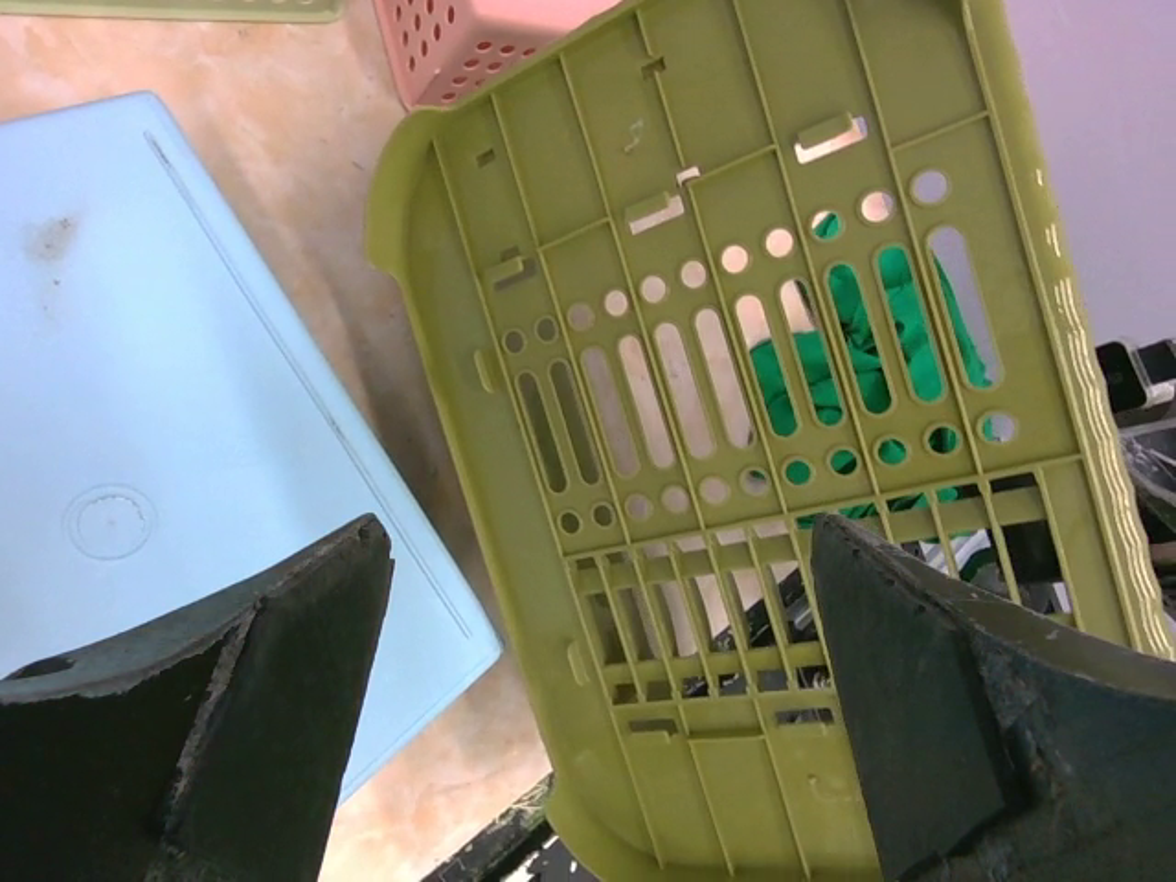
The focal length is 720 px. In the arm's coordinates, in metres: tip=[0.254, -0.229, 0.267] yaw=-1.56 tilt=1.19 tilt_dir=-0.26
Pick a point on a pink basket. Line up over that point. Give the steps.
Pink basket: pixel (447, 46)
Going straight down, the gripper lands at: (365, 571)
Offset right in the image ≈ 0.025 m
Offset up in the image ≈ 0.275 m
Image right, in the arm's axes = (cos(yaw), sin(yaw)) = (cos(-1.56), sin(-1.56)) = (0.011, -1.000)
Image up, in the arm's axes = (-sin(yaw), cos(yaw)) = (1.000, 0.011)
Move = offset right × image right + offset up × image up = 0.025 × (0.011, -1.000) + 0.275 × (1.000, 0.011) = (0.275, -0.022) m
Goal = tip + move = (0.254, -0.229) + (0.275, -0.022) = (0.529, -0.251) m
Length of the move = √(0.275² + (-0.022)²) = 0.276 m
Lined up before the move (within 0.02 m)? 0.276 ≥ 0.02, so no
